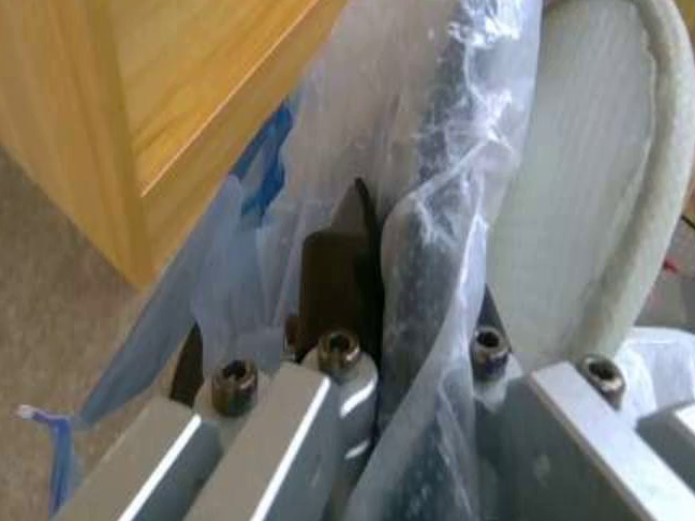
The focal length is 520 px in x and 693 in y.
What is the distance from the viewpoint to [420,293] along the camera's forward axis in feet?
0.338

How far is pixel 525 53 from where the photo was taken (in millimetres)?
115

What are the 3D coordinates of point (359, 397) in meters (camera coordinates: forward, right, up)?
(0.096, 0.002, -0.019)

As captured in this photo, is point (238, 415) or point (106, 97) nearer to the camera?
point (238, 415)

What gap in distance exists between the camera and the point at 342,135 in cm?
14.7

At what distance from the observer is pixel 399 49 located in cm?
13.1

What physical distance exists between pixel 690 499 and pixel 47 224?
0.436 metres

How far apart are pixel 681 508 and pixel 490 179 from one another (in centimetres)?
5.6

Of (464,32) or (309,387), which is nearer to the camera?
(309,387)

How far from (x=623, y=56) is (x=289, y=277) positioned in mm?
101

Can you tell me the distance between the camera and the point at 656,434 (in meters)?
0.081

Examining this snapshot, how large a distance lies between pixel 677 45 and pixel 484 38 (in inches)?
2.29

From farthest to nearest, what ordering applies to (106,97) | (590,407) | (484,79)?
(106,97) > (484,79) > (590,407)

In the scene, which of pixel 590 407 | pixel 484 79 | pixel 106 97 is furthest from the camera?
pixel 106 97

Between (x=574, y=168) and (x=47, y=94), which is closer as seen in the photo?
(x=574, y=168)

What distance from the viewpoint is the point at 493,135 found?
0.358ft

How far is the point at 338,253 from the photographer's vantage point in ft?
0.379

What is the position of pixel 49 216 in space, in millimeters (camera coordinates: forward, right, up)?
(402, -236, 26)

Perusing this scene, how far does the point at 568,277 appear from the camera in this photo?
0.133m

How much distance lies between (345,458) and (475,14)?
0.074 m

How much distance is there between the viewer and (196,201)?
1.333 ft

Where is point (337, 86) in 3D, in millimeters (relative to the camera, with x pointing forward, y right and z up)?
(154, -3, 39)

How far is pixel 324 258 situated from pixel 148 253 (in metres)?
0.299
